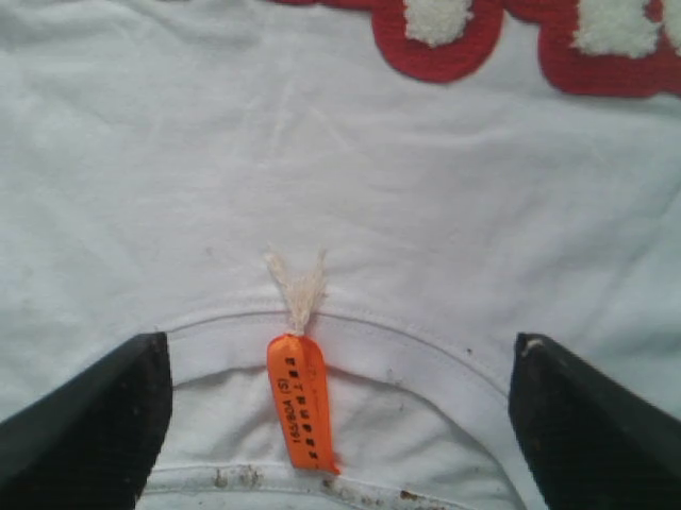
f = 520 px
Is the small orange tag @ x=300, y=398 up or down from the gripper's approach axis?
Move the gripper down.
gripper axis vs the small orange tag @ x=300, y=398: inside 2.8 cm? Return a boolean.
false
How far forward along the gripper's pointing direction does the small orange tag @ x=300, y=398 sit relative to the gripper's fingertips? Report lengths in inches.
Something like 1.5 in.
